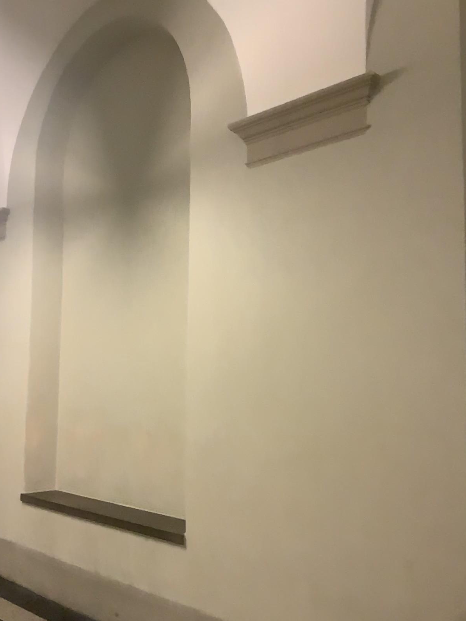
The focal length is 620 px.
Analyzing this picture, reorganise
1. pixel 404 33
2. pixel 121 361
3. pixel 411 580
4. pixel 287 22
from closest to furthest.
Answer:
pixel 411 580 < pixel 404 33 < pixel 287 22 < pixel 121 361

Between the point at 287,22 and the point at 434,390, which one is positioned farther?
the point at 287,22

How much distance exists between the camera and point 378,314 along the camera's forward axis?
9.52ft

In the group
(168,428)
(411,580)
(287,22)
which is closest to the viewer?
(411,580)

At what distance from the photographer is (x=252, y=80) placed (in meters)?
3.52

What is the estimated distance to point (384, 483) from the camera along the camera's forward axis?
2803 mm

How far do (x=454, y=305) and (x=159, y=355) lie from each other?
223cm

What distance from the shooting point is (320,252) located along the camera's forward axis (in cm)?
315

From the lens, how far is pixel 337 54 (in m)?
3.14

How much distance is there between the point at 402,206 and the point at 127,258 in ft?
7.66

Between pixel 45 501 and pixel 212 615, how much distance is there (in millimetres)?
1791

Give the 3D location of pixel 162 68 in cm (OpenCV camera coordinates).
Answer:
(-51, -175, 449)

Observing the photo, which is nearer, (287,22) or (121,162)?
(287,22)

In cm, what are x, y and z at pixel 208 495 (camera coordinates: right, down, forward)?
(-14, 106, 353)

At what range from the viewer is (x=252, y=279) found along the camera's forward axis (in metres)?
3.42

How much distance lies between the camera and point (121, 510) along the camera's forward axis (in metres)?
4.07

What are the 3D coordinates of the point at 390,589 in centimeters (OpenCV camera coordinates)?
(69, 123, 274)

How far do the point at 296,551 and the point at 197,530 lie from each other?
73 cm

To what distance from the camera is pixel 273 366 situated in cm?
328

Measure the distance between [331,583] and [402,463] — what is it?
70cm

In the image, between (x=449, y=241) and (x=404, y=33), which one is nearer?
(x=449, y=241)

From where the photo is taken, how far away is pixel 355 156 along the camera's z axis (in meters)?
3.05

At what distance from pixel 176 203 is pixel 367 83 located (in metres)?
1.74
